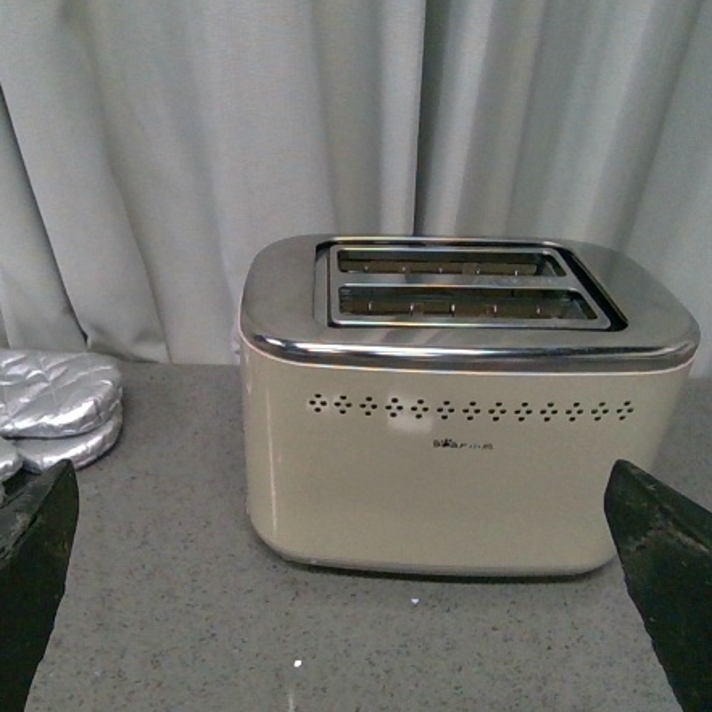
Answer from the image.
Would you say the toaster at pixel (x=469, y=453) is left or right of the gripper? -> Right.
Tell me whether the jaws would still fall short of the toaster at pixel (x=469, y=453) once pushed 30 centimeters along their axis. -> No.
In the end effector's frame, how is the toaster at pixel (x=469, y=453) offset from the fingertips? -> Right 9.5 centimeters / down 15.8 centimeters / forward 19.0 centimeters.
